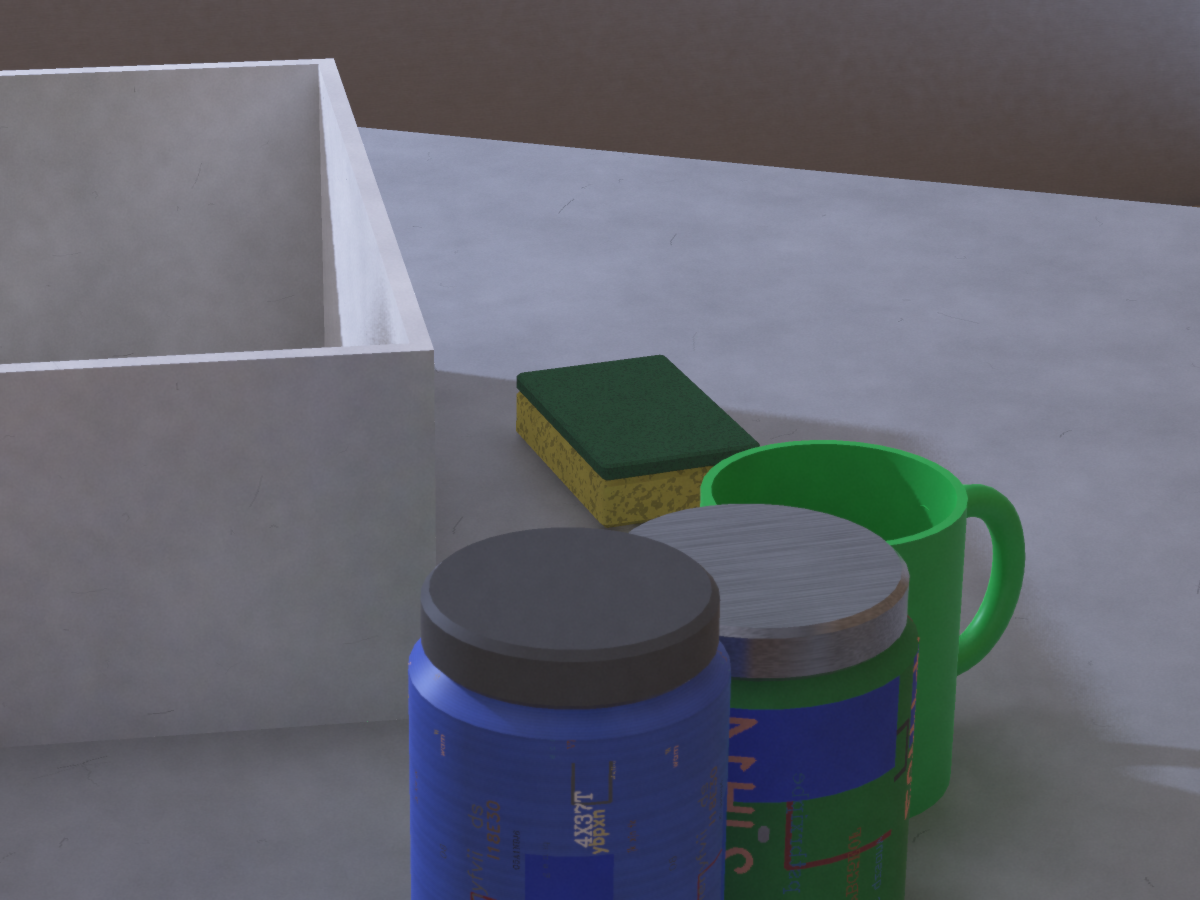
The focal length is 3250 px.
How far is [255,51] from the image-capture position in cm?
387.5

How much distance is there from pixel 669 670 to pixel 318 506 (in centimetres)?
24.8

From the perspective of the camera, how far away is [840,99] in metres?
4.143

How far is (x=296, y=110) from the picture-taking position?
1.212m

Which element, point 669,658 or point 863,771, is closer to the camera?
point 669,658

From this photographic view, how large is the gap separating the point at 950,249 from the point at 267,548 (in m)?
0.505

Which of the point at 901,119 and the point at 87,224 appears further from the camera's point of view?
the point at 901,119

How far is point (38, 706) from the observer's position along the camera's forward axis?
96.4 cm

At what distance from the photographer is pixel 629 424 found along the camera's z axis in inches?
44.84

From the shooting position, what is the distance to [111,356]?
1237mm

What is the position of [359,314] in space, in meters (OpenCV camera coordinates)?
(-0.081, -0.046, 1.098)

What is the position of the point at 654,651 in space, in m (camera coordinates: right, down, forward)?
(0.012, 0.045, 0.725)

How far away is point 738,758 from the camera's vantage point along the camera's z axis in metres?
0.816

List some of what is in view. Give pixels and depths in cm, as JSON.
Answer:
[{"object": "jar", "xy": [568, 722], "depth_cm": 72.5}]

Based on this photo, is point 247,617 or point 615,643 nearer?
point 615,643

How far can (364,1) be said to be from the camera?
3.894 meters

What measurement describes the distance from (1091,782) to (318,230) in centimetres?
41.5

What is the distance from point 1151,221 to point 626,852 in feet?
2.447
